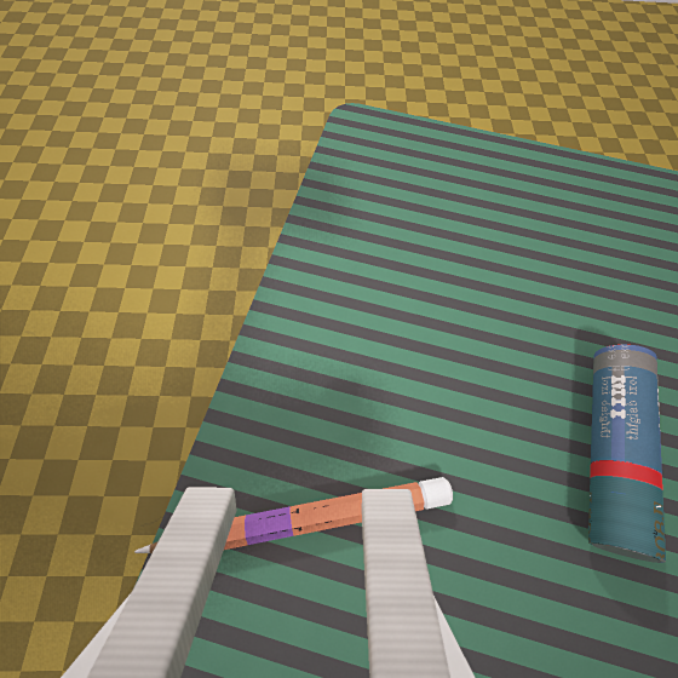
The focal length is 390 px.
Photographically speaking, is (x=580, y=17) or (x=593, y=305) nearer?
(x=593, y=305)

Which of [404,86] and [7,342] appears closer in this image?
[7,342]

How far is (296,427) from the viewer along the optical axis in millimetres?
135

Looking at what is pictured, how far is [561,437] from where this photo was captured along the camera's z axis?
0.451 feet

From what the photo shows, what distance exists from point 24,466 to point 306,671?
0.355 feet

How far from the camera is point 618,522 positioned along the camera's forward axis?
0.368 ft

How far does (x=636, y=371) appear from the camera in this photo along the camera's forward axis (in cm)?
12.9

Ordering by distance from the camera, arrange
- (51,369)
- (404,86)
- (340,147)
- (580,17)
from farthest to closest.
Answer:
(580,17) → (404,86) → (340,147) → (51,369)

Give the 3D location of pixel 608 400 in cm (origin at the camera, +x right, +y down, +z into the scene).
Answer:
(8.9, 2.0, 13.0)

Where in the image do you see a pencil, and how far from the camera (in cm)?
[321,515], 11.7 cm

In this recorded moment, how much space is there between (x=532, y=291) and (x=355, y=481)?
4.14 inches

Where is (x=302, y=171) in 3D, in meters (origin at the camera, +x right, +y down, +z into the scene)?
(-0.018, -0.080, 0.189)

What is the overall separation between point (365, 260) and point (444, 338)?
4.6 centimetres

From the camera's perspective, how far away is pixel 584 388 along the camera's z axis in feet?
0.478

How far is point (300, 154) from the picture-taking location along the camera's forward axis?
193mm

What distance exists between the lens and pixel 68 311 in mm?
153

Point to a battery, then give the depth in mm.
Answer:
[626, 455], 119 mm

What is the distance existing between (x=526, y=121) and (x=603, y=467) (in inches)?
7.10

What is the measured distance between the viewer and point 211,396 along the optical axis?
14.1 cm
